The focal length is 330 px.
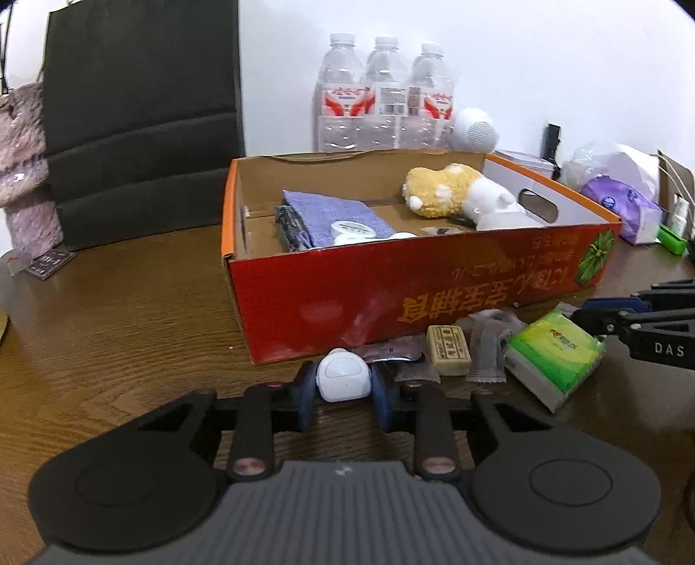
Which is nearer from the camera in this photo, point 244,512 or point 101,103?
point 244,512

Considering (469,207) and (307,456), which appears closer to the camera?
(307,456)

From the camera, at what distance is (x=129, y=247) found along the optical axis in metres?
0.310

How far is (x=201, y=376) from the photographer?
173 millimetres

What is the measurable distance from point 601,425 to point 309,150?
0.475 metres

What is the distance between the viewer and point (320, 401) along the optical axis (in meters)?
0.161

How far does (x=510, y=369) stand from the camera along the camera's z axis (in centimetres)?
17.0

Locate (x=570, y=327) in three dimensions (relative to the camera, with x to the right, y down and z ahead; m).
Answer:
(0.150, 0.024, 0.178)

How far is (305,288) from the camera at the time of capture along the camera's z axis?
0.156m

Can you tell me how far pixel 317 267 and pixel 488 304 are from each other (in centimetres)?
12.8

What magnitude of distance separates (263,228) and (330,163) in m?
0.106

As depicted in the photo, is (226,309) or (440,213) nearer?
(226,309)

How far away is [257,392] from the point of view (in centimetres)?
9.3

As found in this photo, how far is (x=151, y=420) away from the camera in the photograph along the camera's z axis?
0.072 meters

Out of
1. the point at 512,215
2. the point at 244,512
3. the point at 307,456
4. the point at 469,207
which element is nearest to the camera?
the point at 244,512

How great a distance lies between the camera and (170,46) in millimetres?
228

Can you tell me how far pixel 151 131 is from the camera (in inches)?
10.80

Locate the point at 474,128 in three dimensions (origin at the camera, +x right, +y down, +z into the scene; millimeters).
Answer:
(194, -245, 417)

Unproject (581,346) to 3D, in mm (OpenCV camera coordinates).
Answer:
(148, 34, 163)

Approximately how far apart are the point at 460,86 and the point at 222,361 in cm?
53.0

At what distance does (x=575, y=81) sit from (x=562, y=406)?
0.697m

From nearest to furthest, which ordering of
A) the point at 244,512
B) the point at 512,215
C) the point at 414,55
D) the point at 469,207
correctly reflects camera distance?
the point at 244,512 < the point at 512,215 < the point at 469,207 < the point at 414,55

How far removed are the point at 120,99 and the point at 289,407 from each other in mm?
365
